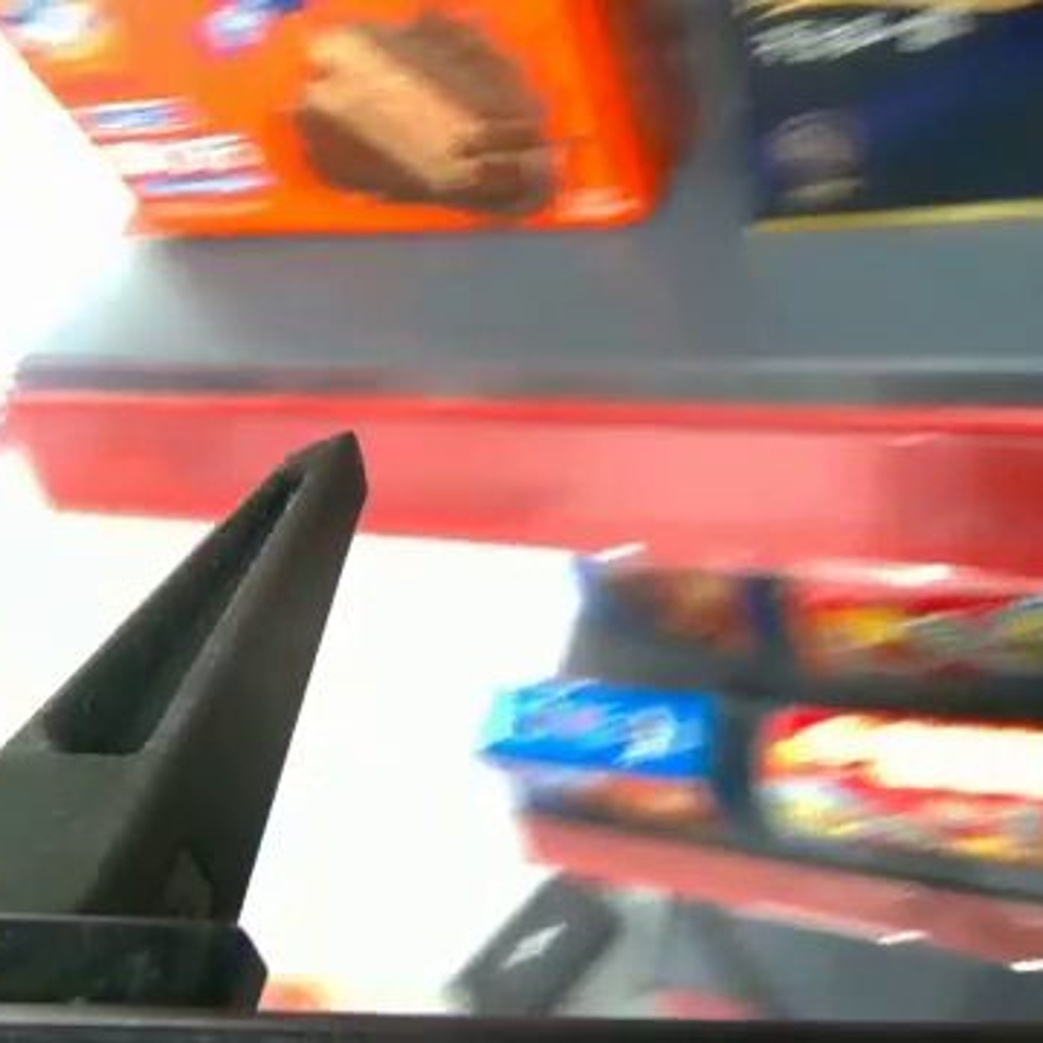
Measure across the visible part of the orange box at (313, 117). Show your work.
Actual span ≈ 16.4 cm
Opposite edges: (73, 117), (688, 117)
Span in the image = 688 − 73 = 615 px
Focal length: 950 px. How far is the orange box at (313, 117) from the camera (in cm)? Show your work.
Depth = focal length × actual span / span in the image = 950 × 16.4 / 615 = 25.3 cm
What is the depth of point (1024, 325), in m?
0.18
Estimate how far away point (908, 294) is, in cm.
19.8
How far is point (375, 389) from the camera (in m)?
0.23
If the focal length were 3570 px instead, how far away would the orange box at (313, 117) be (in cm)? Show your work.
Depth = focal length × actual span / span in the image = 3570 × 16.4 / 615 = 95.2 cm
